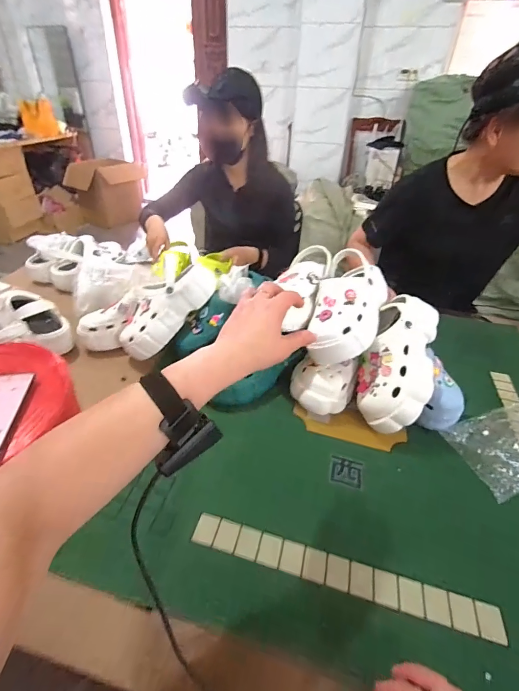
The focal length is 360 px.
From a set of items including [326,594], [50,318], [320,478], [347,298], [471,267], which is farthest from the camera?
[471,267]

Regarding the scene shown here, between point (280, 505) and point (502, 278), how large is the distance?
190.4cm

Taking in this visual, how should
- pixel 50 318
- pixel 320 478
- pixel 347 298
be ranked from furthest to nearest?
pixel 50 318, pixel 347 298, pixel 320 478

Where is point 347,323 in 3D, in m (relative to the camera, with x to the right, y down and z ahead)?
(0.159, -0.043, 0.650)

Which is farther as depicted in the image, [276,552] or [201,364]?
[276,552]

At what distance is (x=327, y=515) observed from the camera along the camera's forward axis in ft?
1.878

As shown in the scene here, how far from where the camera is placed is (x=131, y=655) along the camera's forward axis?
397mm

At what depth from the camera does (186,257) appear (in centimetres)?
110.6

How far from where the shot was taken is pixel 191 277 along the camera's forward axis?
0.755 meters

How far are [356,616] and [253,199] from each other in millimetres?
1217

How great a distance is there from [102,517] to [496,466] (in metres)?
0.644

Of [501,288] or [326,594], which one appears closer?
[326,594]

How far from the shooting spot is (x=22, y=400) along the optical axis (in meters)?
0.533

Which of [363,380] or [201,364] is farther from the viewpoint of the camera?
[363,380]

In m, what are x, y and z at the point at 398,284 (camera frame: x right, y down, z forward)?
(0.492, -0.222, 1.278)

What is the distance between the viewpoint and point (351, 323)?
64.9 cm

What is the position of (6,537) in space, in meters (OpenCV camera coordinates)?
(-0.172, 0.129, 0.245)

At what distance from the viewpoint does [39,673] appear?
2.968 ft

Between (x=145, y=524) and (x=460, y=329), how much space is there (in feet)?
3.319

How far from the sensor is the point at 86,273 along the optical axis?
0.921 m

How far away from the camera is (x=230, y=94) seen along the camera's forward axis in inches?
44.63

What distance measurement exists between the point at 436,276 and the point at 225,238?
760 mm

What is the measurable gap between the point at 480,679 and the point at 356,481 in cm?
25.6
